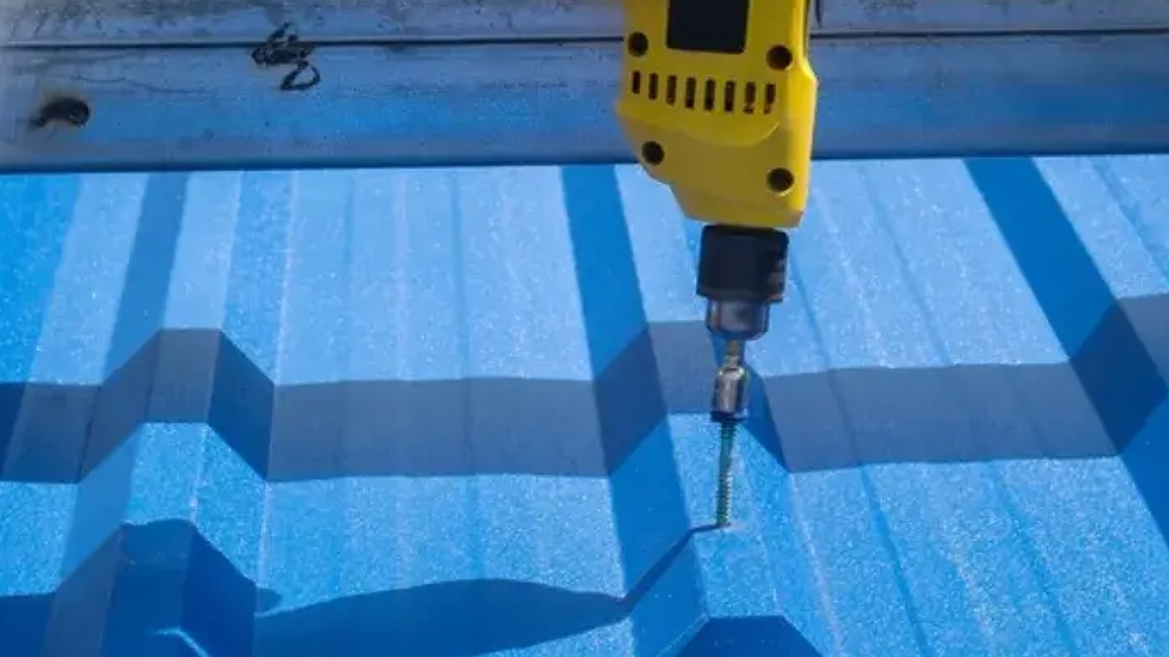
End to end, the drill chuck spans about 8 cm.
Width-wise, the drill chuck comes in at 3 cm.
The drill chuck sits 138 cm from the camera.
